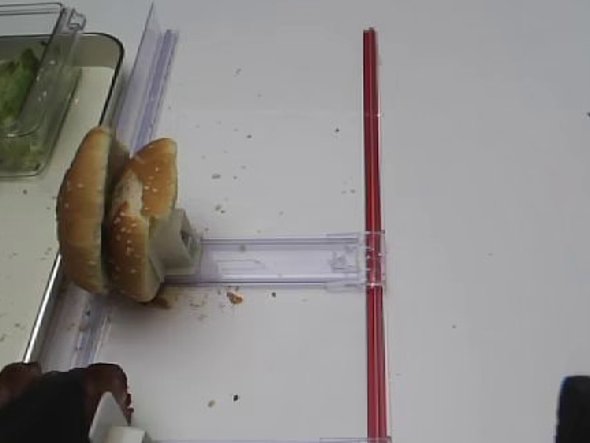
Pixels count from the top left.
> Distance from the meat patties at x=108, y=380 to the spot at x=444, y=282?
approximately 19.8cm
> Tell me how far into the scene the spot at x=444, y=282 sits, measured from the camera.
approximately 39.5cm
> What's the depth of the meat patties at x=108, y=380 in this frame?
approximately 31.4cm
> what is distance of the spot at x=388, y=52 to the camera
approximately 53.2cm
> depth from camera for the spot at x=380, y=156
approximately 46.2cm
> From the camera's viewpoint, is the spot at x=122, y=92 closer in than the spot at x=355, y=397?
no
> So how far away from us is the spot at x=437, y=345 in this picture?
approximately 36.9cm
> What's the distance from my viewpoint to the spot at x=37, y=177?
approximately 47.2cm
